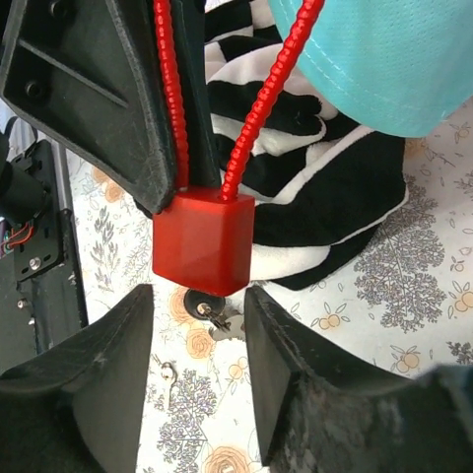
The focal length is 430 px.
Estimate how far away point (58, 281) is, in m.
0.48
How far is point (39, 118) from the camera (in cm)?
15.5
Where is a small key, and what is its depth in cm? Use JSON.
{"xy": [167, 369], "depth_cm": 38.3}
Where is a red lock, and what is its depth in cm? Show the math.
Position in the image: (204, 226)
Opposite edges: (152, 238), (252, 244)
Apparent size = √((252 - 152)² + (244 - 238)²) = 100 px
Actual size ≈ 3.3 cm
Distance from the camera = focal length · actual size / apparent size = 430 · 3.3 / 100 = 14.2 cm
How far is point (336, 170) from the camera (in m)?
0.29
